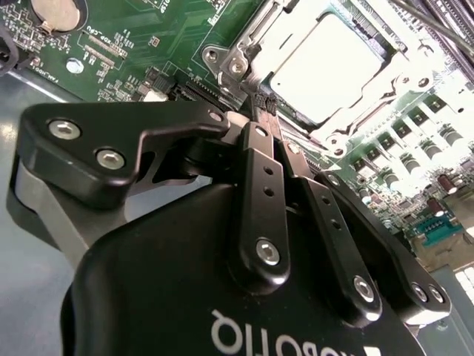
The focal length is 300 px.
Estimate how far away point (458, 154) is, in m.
0.183
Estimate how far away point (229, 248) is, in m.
0.073
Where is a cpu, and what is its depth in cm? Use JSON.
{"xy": [326, 63], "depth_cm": 13.9}
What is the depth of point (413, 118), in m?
0.167
